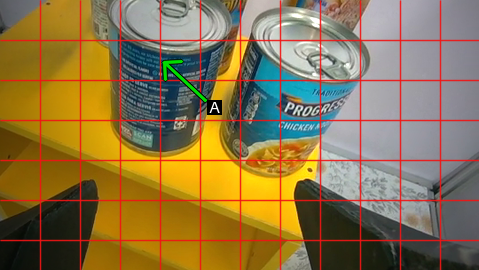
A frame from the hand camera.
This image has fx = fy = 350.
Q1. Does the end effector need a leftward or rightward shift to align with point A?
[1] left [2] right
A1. 1

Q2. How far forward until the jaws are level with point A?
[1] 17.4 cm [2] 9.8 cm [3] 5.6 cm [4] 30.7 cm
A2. 2

